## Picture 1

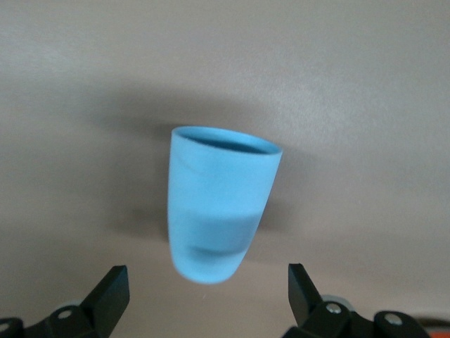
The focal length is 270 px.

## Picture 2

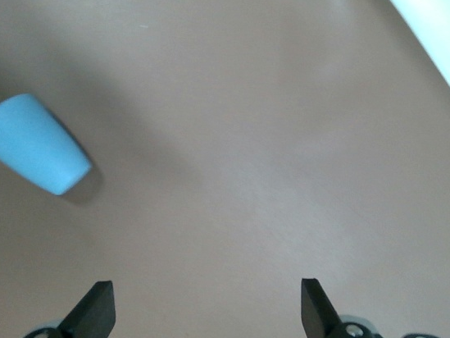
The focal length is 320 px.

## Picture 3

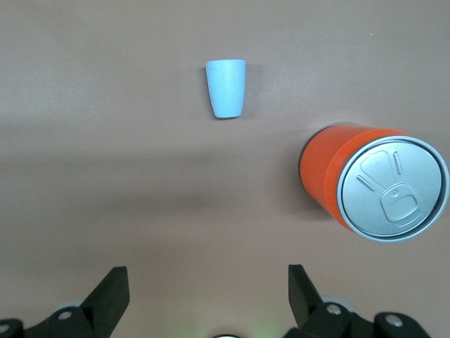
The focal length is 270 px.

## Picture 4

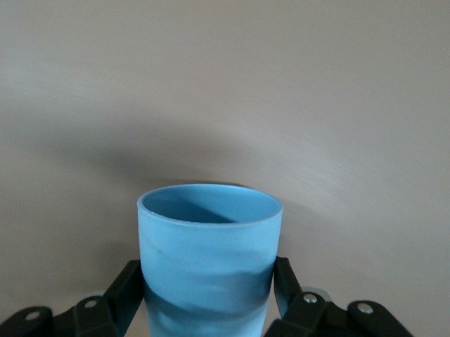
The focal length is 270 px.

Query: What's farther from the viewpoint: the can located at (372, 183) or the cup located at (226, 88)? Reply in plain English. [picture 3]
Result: It's the cup.
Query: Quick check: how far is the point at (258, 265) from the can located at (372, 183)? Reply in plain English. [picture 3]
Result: It comes to 35.7 cm.
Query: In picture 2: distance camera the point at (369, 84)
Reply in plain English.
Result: About 43.1 cm from the camera.
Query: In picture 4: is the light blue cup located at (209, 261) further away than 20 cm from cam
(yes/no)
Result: no
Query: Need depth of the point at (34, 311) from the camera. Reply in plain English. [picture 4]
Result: The depth is 10.4 cm.
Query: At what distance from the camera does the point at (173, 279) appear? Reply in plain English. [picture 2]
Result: It's about 42.9 cm away.
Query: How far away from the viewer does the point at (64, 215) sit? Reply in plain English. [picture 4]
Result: About 18.7 cm from the camera.
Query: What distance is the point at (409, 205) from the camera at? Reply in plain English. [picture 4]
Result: Looks like 18.5 cm.
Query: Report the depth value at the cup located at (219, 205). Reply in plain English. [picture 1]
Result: It's roughly 17.3 cm from the lens.
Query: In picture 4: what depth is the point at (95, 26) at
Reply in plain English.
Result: I'd say 18.1 cm.
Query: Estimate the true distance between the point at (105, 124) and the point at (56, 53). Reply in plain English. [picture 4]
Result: 5.8 cm or so.
